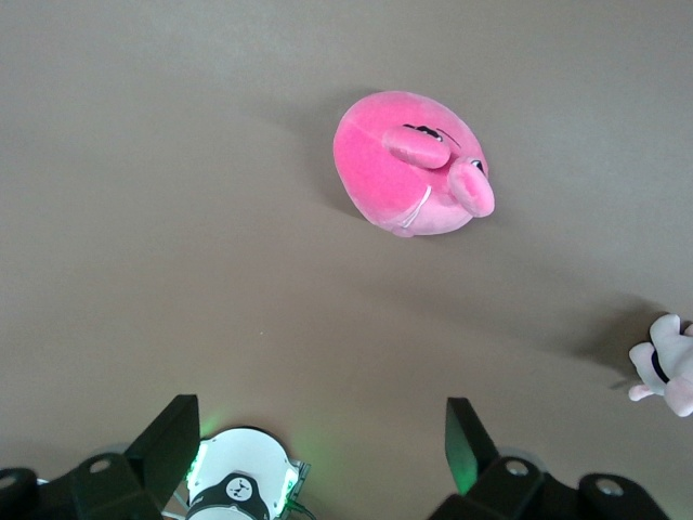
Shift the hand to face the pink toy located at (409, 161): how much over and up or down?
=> Move 6.5cm to the right and 13.7cm up to align with the pink toy located at (409, 161).
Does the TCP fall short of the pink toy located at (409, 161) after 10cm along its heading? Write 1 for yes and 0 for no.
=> 1
